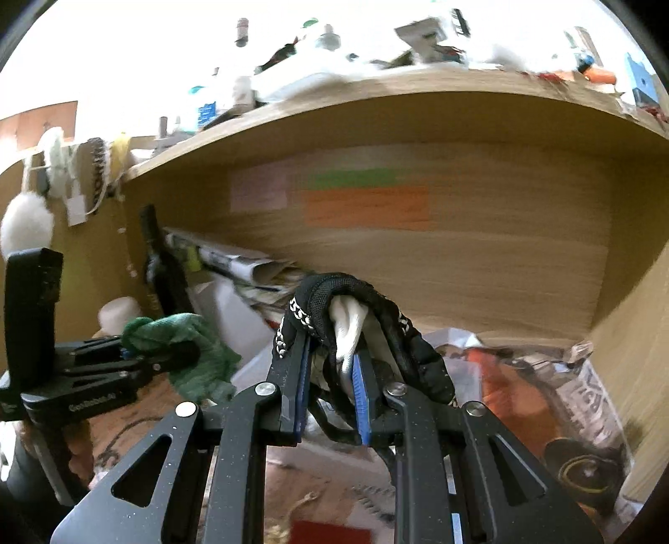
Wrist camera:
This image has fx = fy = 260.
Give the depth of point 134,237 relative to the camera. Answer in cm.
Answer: about 37.6 cm
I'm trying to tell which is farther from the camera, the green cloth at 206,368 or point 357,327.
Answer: the green cloth at 206,368
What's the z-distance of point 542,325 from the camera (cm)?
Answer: about 30.6 cm
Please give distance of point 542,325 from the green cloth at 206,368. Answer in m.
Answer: about 0.460 m
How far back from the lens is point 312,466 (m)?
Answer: about 0.220 m
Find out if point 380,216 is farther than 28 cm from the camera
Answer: yes
